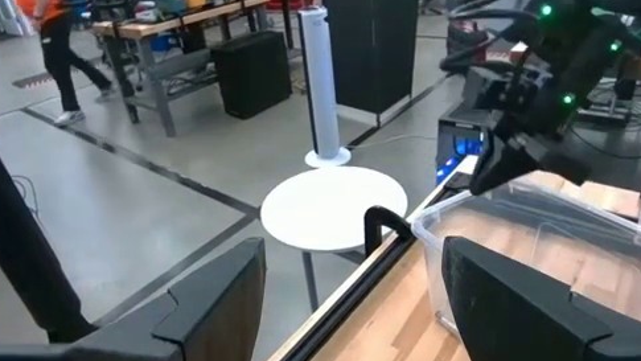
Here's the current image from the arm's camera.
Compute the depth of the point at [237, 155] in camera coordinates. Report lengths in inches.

About 124.0 in.

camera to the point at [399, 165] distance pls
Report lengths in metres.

About 2.753 m.

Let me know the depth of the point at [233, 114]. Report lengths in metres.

About 3.856 m.

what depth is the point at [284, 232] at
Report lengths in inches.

About 44.1 in.

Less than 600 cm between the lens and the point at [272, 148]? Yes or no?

Yes.

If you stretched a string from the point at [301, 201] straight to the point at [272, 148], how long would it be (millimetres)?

About 1983 mm.

